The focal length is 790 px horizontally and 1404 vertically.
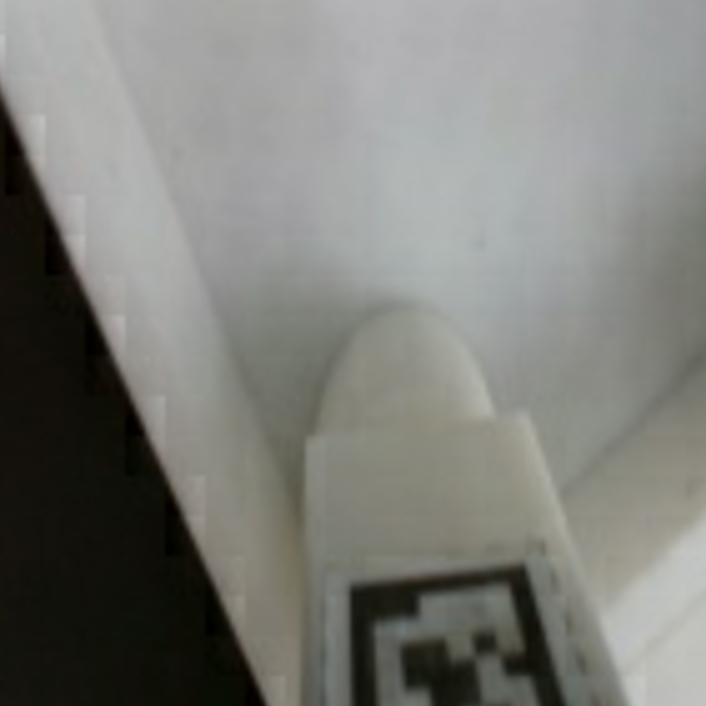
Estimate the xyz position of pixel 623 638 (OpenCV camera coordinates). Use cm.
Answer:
(4.2, 2.5, 12.1)

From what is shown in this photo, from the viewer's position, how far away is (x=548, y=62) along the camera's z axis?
0.132 meters

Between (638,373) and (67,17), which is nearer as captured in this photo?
(67,17)

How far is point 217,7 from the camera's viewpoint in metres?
0.130

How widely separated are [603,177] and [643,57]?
0.042ft

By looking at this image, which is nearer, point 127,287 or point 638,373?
point 127,287

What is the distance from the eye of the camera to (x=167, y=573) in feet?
0.482

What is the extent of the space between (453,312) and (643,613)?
43 millimetres

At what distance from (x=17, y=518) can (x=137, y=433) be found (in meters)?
0.023

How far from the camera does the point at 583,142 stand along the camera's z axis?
0.134 m

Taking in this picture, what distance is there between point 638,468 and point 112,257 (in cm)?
8.8

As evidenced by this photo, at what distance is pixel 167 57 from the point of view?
131 millimetres

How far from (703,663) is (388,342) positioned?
2.29 inches

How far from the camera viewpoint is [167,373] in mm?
114

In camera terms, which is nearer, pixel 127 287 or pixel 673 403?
pixel 127 287

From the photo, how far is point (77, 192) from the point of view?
0.109 metres

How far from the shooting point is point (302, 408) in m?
0.141

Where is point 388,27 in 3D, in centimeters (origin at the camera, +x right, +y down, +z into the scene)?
(0.6, -3.0, 13.0)

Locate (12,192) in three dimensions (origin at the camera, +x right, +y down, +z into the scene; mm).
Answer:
(-55, -15, 135)

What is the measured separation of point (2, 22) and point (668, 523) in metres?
0.104

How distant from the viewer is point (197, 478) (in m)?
0.116
